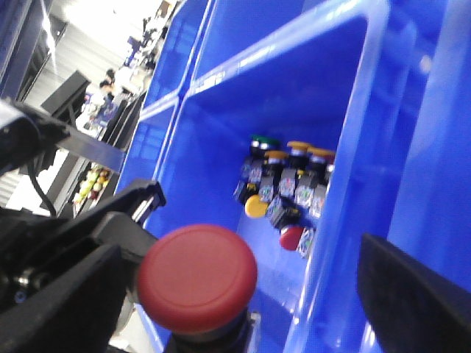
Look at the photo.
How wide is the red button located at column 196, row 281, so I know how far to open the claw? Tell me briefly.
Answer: My estimate is 42 millimeters.
